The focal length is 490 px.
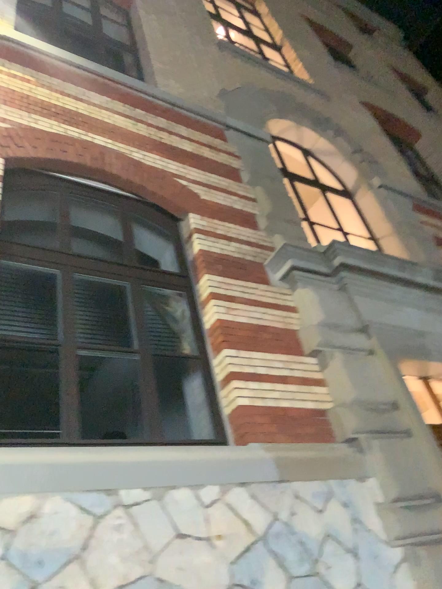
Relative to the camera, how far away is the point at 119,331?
12.7 ft

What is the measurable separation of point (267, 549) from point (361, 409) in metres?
1.55

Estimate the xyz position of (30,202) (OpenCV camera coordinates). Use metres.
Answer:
(-1.68, -0.76, 4.32)

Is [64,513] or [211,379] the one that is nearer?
[64,513]

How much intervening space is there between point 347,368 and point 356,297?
0.88 metres

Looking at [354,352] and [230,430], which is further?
[354,352]

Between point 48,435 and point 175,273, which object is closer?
point 48,435

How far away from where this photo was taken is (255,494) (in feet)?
10.1

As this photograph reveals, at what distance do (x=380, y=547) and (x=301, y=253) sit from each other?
261 centimetres

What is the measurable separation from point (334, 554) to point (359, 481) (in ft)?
2.02

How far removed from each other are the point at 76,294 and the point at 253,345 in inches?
58.9

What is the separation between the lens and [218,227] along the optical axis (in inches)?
192

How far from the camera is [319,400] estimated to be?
158 inches

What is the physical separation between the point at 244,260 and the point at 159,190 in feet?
3.52

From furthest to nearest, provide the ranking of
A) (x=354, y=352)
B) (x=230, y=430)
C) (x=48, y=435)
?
(x=354, y=352), (x=230, y=430), (x=48, y=435)

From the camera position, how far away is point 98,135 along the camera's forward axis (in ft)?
15.9

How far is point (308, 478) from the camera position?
11.1 feet

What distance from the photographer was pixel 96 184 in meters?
4.54

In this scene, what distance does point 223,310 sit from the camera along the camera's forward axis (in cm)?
424

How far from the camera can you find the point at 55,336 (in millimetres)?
3490

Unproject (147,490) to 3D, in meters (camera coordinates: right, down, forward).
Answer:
(-0.40, 1.12, 2.72)

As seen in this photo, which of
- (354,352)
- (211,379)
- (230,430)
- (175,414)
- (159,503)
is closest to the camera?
(159,503)

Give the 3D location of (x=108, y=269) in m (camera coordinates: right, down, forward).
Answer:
(-0.93, -0.16, 4.09)
